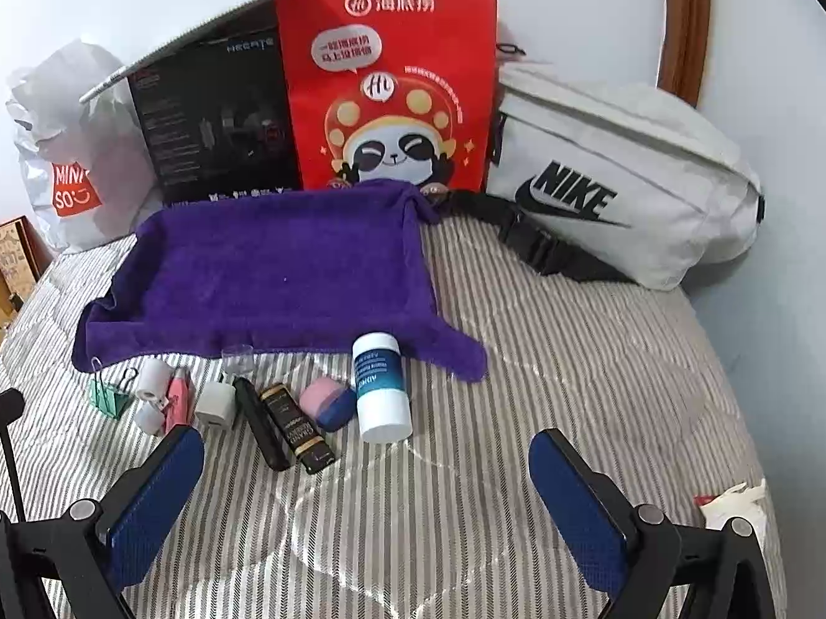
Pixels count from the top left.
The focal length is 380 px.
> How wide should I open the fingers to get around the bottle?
About 36 millimetres
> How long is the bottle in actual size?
About 81 millimetres
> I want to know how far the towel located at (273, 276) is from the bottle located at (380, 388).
About 188 millimetres
